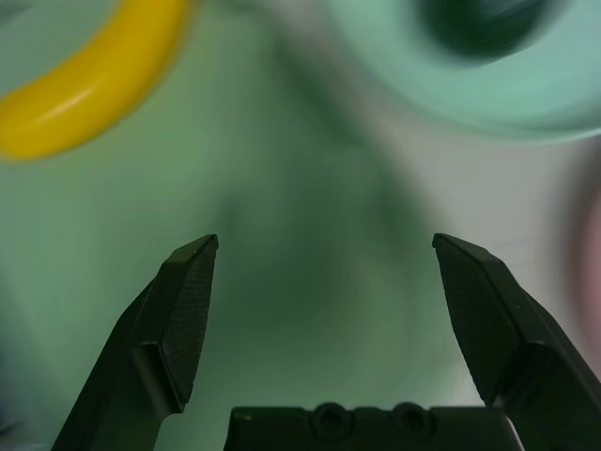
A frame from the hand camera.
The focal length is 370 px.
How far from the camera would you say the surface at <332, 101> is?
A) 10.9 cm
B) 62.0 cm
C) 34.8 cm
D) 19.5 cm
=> D
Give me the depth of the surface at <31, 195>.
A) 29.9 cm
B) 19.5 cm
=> B
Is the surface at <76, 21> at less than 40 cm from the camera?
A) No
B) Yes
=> B
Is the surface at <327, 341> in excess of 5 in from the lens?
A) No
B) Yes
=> B
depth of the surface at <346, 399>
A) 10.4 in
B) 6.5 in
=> B
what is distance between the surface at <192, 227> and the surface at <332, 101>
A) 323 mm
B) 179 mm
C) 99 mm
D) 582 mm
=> C
